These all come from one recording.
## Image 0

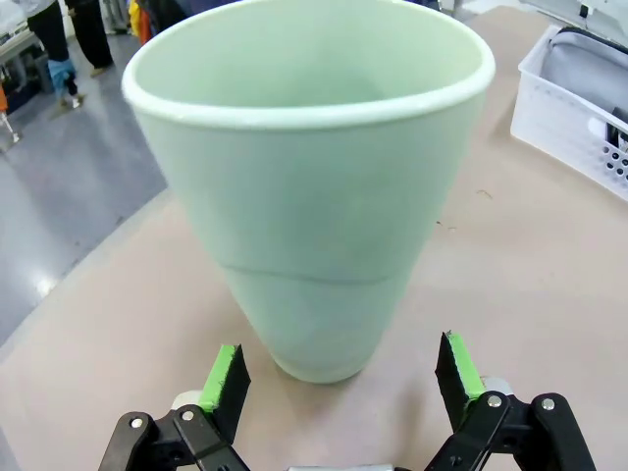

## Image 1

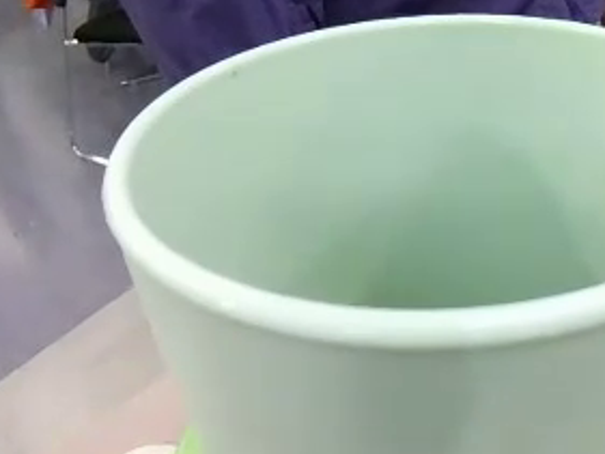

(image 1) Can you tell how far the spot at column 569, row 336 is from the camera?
6.1 cm
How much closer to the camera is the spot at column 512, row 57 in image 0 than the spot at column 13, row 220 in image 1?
186.3 cm
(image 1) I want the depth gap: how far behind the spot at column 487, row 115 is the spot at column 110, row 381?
157.2 cm
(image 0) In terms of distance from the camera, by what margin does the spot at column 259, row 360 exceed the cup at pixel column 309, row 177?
13.0 cm
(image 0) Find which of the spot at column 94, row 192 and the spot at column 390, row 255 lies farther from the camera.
the spot at column 94, row 192
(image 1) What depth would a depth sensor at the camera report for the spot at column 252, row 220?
12.3 cm
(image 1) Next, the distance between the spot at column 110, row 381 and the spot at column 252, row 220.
166.4 cm
